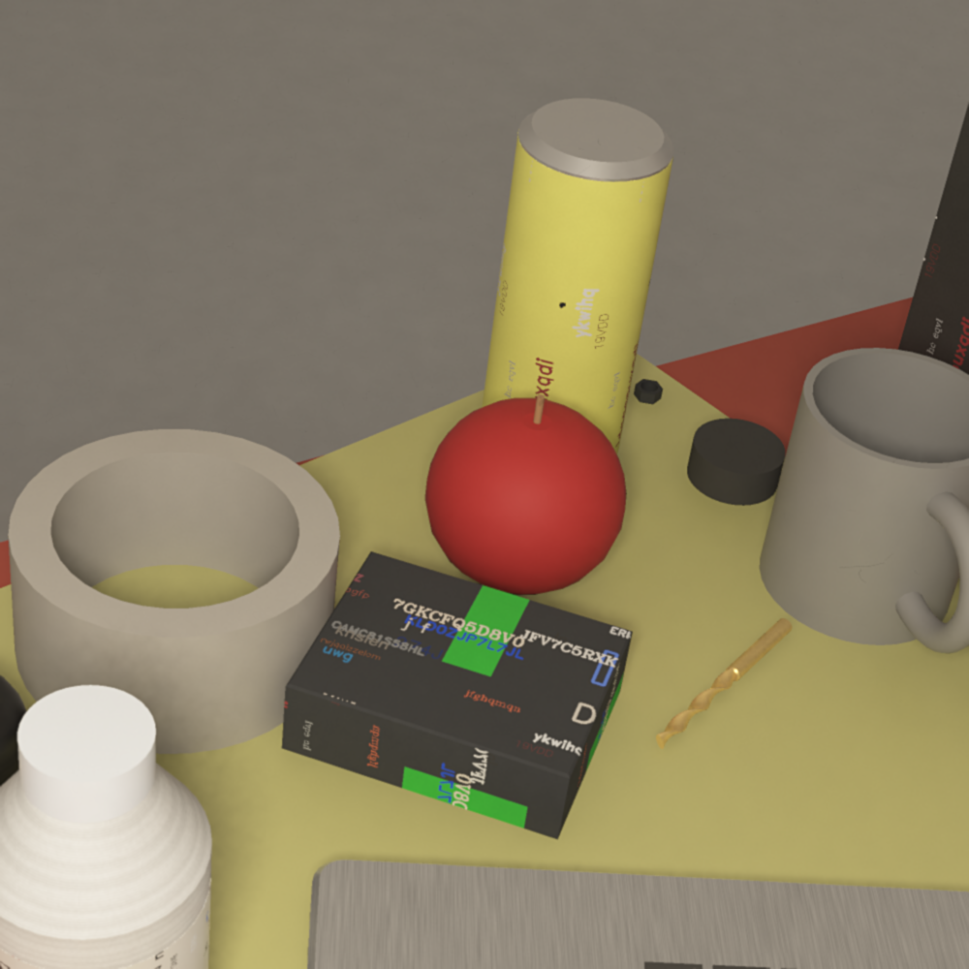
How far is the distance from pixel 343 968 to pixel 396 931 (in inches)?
0.76

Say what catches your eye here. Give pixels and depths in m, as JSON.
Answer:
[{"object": "nut", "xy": [647, 391], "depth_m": 0.764}, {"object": "can", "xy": [578, 257], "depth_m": 0.655}]

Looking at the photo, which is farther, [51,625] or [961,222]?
[961,222]

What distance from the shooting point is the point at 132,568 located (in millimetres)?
656

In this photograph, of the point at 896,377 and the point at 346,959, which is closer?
the point at 346,959

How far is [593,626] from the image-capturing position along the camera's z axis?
0.617m

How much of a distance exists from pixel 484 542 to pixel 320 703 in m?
0.085

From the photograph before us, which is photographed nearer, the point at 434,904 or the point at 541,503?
the point at 434,904

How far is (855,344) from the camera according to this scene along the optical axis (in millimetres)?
821

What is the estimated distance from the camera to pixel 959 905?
562 mm

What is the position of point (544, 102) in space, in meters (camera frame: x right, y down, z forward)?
(0.089, -0.568, 2.893)

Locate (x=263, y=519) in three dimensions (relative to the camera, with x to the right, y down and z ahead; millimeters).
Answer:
(-72, 12, 637)

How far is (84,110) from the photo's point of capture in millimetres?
2721

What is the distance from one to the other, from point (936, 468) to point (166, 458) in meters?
0.248

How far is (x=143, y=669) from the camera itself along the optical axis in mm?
570

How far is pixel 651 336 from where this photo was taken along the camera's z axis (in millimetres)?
2420

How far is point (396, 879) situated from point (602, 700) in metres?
0.087

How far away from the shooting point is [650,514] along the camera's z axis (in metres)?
0.711
